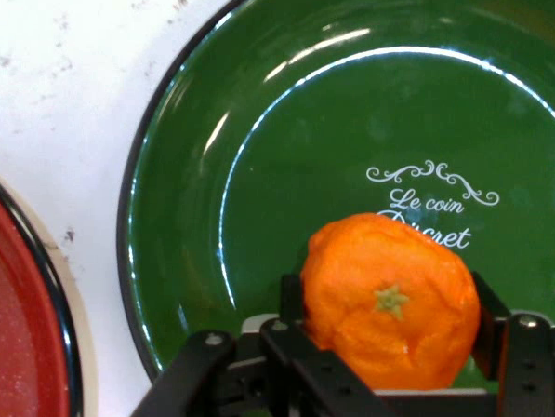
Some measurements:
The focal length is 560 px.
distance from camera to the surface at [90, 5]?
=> approximately 25.1 centimeters
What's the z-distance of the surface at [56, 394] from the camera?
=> approximately 20.1 centimeters
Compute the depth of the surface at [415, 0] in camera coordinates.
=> approximately 23.0 centimeters
